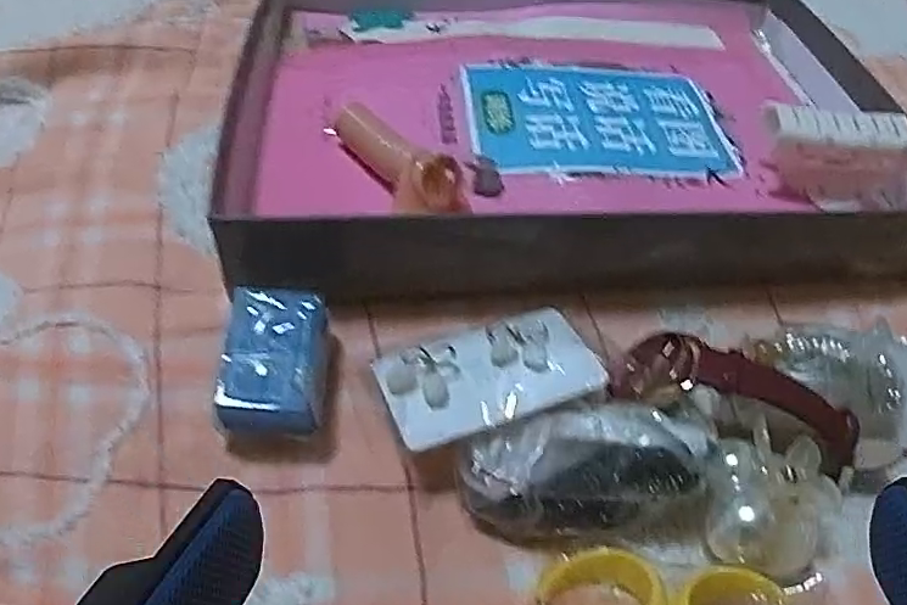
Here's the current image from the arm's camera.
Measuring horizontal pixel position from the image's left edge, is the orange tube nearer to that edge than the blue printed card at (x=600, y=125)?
Yes.
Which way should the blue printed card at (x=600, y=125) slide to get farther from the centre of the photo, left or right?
Right.
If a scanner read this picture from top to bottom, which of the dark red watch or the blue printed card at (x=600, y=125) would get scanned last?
The dark red watch.
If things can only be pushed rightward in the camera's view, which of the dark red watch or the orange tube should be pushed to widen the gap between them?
The dark red watch.
